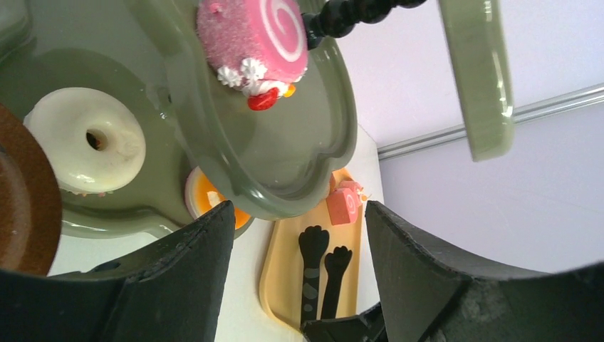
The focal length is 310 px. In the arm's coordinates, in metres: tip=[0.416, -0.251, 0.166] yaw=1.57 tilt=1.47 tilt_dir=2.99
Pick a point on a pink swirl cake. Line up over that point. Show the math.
Pink swirl cake: at (252, 35)
Going straight down, the gripper lands at: (260, 218)
Error right in the picture ~ -0.051 m
Error up in the picture ~ 0.067 m
Picture right, in the arm's axes = (cos(yaw), sin(yaw)) = (cos(1.57), sin(1.57)) = (0.001, 1.000)
Picture up, in the arm's axes = (-sin(yaw), cos(yaw)) = (-1.000, 0.001)
Move = error right * picture right + error up * picture up = -0.051 * (0.001, 1.000) + 0.067 * (-1.000, 0.001) = (-0.067, -0.051) m
Target = tip + move = (0.416, -0.251) + (-0.067, -0.051) = (0.349, -0.302) m
Distance to move = sqrt((-0.067)**2 + (-0.051)**2) = 0.084 m
Lined up before the move (within 0.02 m)? 0.084 >= 0.02, so no
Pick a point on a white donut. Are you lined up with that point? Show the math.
White donut: at (74, 113)
Going straight down, the gripper lands at: (260, 218)
Error right in the picture ~ -0.070 m
Error up in the picture ~ 0.066 m
Picture right, in the arm's axes = (cos(yaw), sin(yaw)) = (cos(1.57), sin(1.57)) = (0.001, 1.000)
Picture up, in the arm's axes = (-sin(yaw), cos(yaw)) = (-1.000, 0.001)
Move = error right * picture right + error up * picture up = -0.070 * (0.001, 1.000) + 0.066 * (-1.000, 0.001) = (-0.066, -0.070) m
Target = tip + move = (0.416, -0.251) + (-0.066, -0.070) = (0.350, -0.321) m
Distance to move = sqrt((-0.066)**2 + (-0.070)**2) = 0.096 m
Lined up (within 0.02 m)? 0.096 >= 0.02, so no
